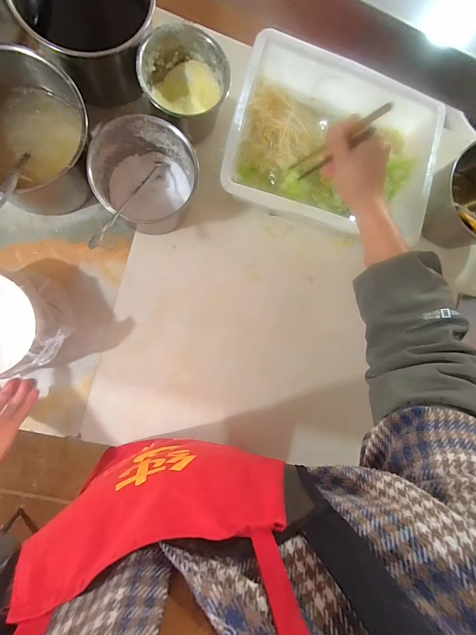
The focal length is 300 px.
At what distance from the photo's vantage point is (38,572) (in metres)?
0.207

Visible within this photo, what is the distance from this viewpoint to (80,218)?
0.531m

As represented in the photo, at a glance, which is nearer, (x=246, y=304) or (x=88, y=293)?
(x=88, y=293)

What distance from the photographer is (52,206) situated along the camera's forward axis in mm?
509

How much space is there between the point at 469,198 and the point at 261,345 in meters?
0.558

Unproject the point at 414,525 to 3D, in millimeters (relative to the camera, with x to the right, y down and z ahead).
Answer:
(114, 135, 193)

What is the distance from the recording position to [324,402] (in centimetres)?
61.7

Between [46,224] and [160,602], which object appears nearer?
[160,602]

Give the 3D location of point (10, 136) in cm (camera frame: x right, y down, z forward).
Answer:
(-35.6, -28.3, 46.4)

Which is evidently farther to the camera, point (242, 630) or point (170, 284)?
point (170, 284)

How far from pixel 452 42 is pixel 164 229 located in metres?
0.993

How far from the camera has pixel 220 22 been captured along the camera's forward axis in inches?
24.35

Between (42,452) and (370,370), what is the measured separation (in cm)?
143.6

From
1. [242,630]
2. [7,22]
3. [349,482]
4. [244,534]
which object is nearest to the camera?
[242,630]

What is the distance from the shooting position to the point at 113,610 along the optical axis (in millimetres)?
179

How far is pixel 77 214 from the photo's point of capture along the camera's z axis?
0.532 m

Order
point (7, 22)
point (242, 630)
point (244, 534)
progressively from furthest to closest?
point (7, 22)
point (244, 534)
point (242, 630)

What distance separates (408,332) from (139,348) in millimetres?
434

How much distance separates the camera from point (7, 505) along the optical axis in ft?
4.143

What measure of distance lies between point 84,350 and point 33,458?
1079mm

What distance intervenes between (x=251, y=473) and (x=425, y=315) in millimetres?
251

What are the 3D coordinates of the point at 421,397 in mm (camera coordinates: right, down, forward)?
(180, 78, 291)

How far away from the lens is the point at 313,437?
23.44 inches
